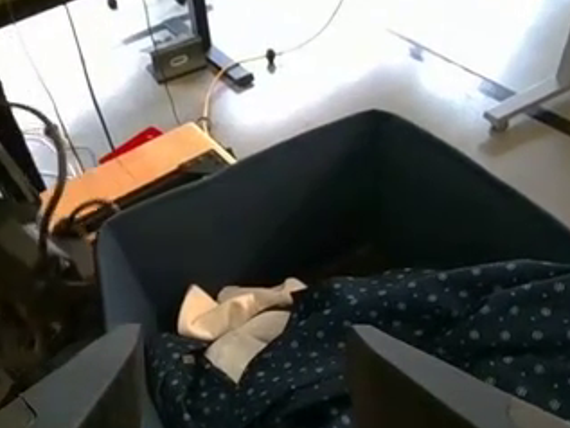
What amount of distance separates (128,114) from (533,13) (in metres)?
1.832

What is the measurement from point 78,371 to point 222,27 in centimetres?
295.8

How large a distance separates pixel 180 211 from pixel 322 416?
0.196 m

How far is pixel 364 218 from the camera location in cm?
57.7

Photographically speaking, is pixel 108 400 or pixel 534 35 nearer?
pixel 108 400

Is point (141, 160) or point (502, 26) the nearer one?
point (141, 160)

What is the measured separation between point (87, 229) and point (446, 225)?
0.513m

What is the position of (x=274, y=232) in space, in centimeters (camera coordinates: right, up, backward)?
(-1.2, -1.7, -52.7)

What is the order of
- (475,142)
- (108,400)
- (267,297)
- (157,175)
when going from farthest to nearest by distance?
(475,142)
(157,175)
(267,297)
(108,400)

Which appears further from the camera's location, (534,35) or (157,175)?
(534,35)

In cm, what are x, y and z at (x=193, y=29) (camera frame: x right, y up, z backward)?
(-42.9, 84.5, -269.0)

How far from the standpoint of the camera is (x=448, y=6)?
2913 mm

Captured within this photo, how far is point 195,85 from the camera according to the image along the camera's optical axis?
99.86 inches

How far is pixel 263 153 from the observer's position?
479 millimetres

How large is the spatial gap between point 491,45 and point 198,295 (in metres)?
2.468

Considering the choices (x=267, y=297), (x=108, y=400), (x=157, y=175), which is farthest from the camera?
(x=157, y=175)

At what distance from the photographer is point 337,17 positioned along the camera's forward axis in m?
2.896

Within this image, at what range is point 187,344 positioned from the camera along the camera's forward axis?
0.434 metres

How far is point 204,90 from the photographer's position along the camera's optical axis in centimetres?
251.3

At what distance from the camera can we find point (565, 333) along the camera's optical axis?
1.116 ft

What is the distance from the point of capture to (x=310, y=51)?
8.841 feet

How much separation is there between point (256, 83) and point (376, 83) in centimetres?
49.5

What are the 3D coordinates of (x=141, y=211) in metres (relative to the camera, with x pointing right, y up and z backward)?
(-0.111, 0.002, -0.438)
